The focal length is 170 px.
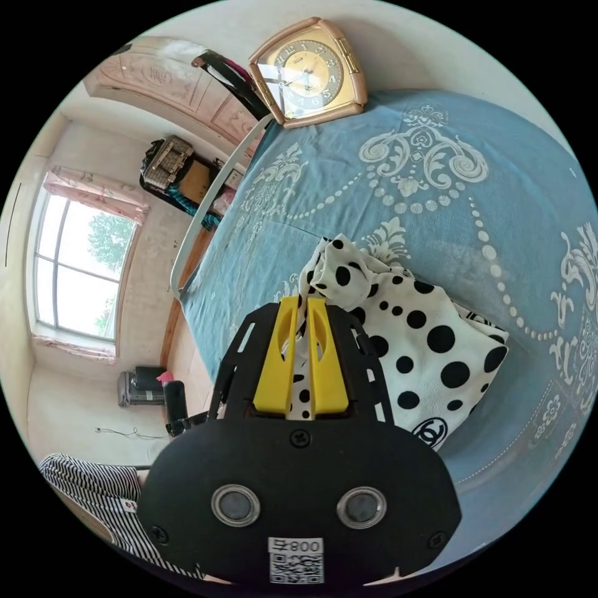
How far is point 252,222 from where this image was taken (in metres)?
0.49

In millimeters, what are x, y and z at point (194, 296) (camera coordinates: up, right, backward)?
(27, -451, -653)

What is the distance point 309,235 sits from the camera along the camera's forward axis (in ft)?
1.11

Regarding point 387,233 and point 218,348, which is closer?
point 387,233

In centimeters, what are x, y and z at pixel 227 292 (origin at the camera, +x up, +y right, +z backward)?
(3.2, -22.1, -49.0)

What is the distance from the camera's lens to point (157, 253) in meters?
2.21

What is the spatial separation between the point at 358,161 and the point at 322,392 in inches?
16.99

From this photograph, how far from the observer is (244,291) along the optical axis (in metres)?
0.44

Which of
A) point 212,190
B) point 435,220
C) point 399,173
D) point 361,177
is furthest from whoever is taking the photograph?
point 212,190

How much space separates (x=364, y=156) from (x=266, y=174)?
15.26 inches

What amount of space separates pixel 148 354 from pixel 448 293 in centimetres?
442.7

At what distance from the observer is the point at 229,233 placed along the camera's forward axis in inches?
22.78

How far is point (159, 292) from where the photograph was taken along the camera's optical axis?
253.0 centimetres

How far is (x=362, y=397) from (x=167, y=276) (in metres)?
3.45

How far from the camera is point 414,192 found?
0.22 m

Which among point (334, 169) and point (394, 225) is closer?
point (394, 225)

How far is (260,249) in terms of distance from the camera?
43.3cm

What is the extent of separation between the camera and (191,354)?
2.38 metres

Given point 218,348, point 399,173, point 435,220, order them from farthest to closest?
1. point 218,348
2. point 399,173
3. point 435,220

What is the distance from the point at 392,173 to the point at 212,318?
2.001 feet

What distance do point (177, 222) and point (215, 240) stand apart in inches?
96.81

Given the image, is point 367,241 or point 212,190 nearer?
point 367,241

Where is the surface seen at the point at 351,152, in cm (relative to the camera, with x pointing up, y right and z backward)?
(35.6, 11.6, -31.0)
